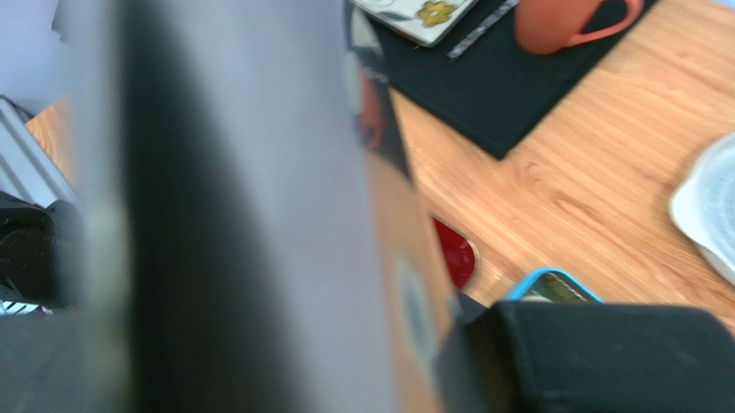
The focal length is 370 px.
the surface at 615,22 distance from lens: 44cm
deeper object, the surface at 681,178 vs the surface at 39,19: the surface at 39,19
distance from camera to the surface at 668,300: 33cm
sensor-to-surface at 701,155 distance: 36cm
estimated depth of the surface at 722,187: 36cm
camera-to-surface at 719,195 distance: 35cm
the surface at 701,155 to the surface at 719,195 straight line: 4cm
